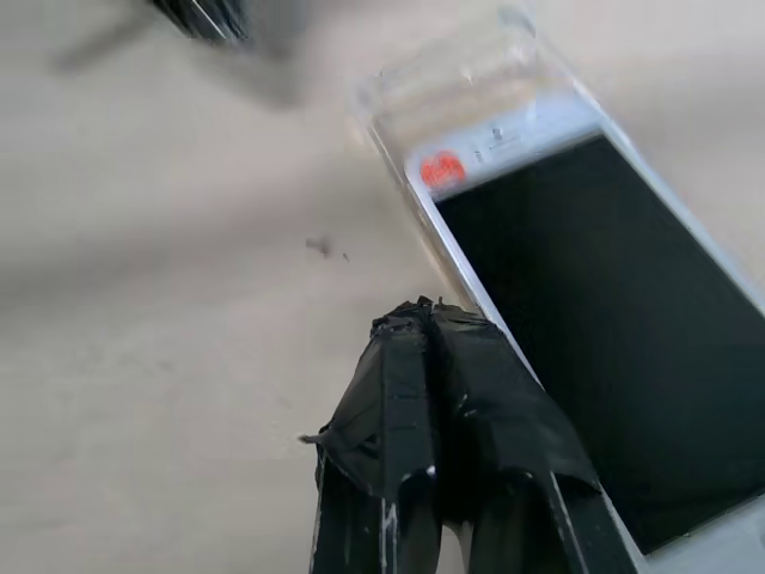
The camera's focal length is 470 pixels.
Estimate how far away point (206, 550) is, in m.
0.10
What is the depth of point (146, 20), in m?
0.17
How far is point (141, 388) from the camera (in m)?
0.12
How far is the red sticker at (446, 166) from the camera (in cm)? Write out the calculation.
Physical size: about 1.1 cm
Endpoints: (421, 174), (460, 163)
Size in pixels = sqrt((460 - 421)^2 + (174 - 163)^2) = 41 px
Depth = focal length * physical size / size in pixels = 470 * 1.1 / 41 = 12.6 cm
